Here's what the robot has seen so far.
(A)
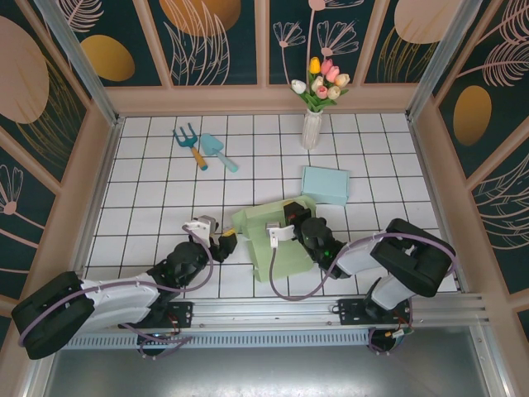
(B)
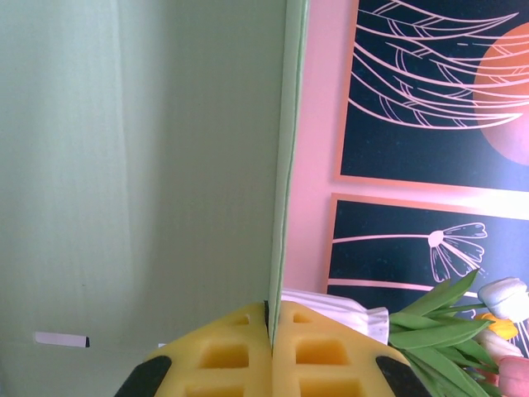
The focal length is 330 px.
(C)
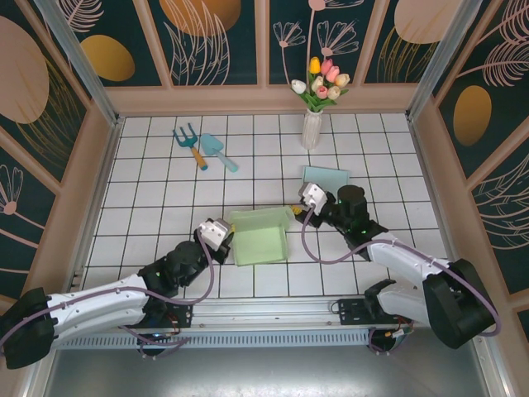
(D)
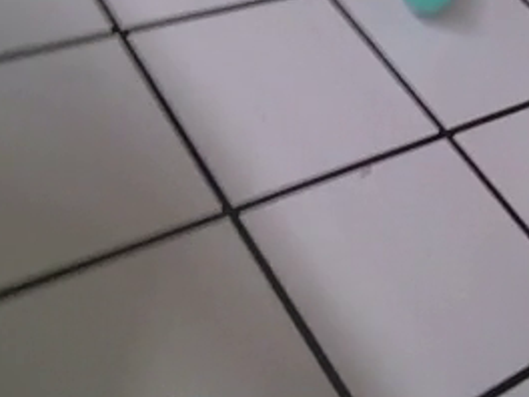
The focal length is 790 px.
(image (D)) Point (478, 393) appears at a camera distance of 0.253m.
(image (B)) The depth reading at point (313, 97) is 0.572m.
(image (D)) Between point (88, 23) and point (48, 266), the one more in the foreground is point (48, 266).
